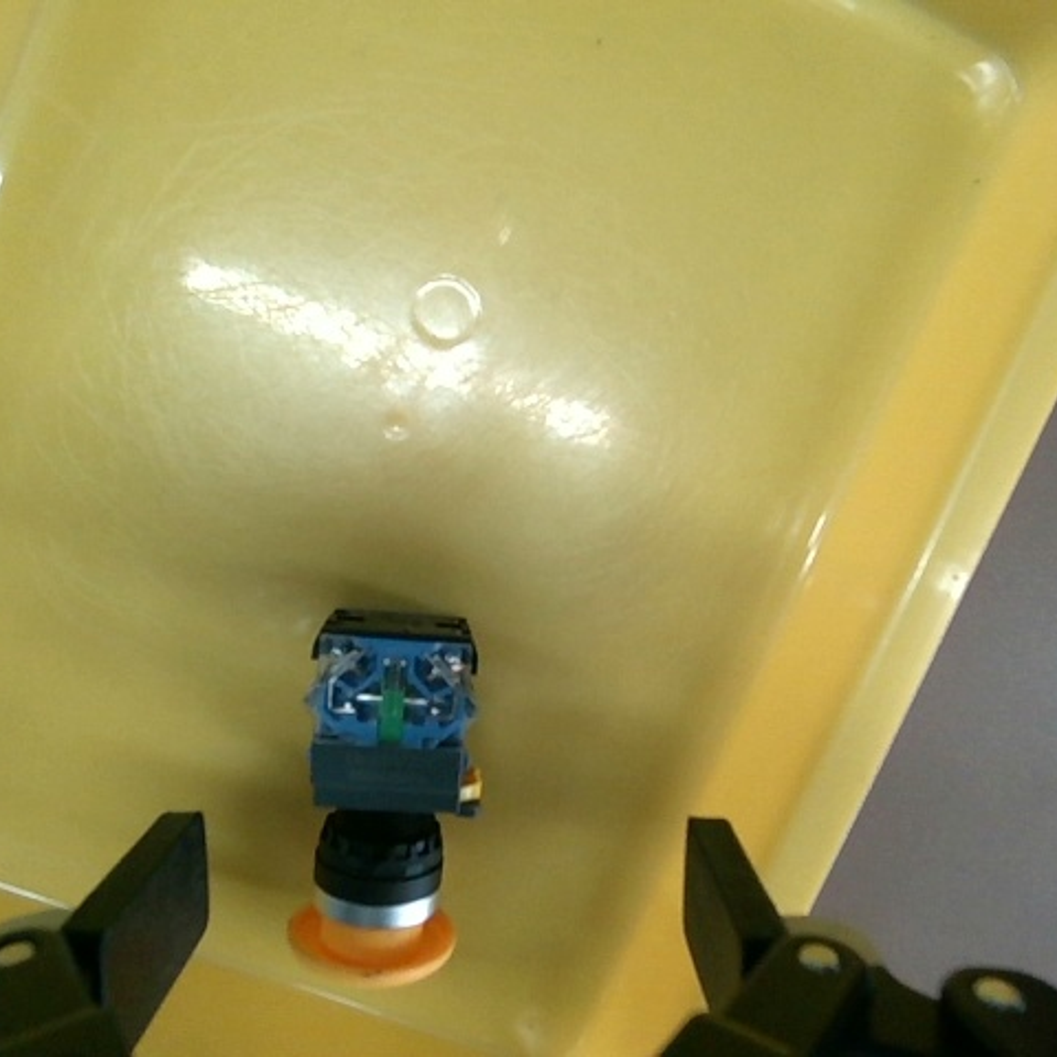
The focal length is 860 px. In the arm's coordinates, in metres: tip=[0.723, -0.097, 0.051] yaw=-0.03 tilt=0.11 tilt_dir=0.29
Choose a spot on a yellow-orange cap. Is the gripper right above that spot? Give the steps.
Yellow-orange cap: pixel (375, 945)
Going straight down, the gripper lands at: (448, 795)
Offset right in the image ≈ -0.017 m
Offset up in the image ≈ -0.035 m
Image right, in the arm's axes = (cos(yaw), sin(yaw)) = (cos(-0.03), sin(-0.03)) = (1.000, -0.030)
Image up, in the arm's axes = (-sin(yaw), cos(yaw)) = (0.030, 1.000)
Move = offset right * image right + offset up * image up = -0.017 * (1.000, -0.030) + (-0.035) * (0.030, 1.000) = (-0.018, -0.034) m
Target = tip + move = (0.723, -0.097) + (-0.018, -0.034) = (0.705, -0.131) m
Length of the move = sqrt((-0.018)^2 + (-0.034)^2) = 0.038 m
Lined up (within 0.02 m)? 0.038 >= 0.02, so no
